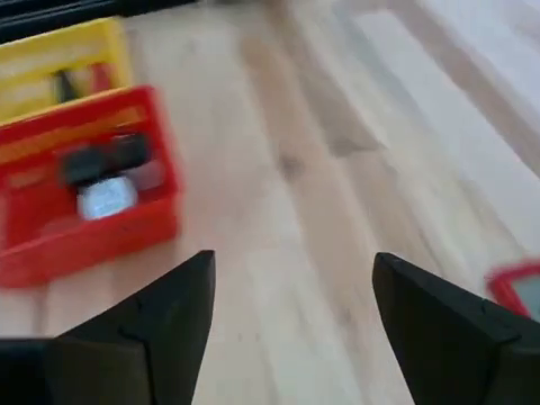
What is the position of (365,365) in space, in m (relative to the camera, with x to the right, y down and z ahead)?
(0.053, 0.091, 0.205)

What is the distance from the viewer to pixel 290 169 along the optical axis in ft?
0.945

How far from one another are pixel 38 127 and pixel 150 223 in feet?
0.403

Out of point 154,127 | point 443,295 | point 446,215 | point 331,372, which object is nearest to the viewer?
point 443,295

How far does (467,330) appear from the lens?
6.5 centimetres

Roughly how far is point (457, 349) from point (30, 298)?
0.266 meters

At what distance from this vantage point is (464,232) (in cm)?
24.6

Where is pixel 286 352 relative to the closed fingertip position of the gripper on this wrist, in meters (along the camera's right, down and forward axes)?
(0.001, 0.068, 0.102)

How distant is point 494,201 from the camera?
257mm

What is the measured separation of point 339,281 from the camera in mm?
234

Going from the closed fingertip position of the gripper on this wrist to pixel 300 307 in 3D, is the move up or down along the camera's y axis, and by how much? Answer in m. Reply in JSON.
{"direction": "down", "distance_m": 0.046}

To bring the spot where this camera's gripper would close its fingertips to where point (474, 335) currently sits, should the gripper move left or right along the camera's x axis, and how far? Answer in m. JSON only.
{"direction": "right", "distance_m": 0.027}

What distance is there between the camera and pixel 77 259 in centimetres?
23.4

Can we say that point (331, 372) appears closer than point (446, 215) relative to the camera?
Yes

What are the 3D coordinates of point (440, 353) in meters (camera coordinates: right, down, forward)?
(0.034, 0.030, 0.074)

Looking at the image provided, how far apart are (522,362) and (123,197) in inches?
9.05

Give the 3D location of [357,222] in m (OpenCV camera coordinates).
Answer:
(0.061, 0.014, 0.257)

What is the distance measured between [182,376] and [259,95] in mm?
298

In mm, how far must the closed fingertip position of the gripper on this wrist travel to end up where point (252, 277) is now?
135

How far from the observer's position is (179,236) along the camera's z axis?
0.261 metres

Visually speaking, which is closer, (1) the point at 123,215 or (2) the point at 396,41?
(1) the point at 123,215

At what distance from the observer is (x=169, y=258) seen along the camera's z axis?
0.252 metres

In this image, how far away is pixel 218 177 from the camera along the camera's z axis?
289 millimetres

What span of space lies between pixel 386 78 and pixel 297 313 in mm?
235

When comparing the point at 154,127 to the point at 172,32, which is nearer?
the point at 154,127

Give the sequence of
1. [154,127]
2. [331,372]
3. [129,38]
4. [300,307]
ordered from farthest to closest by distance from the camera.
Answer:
1. [129,38]
2. [154,127]
3. [300,307]
4. [331,372]

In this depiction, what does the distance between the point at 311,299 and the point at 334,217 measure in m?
0.063
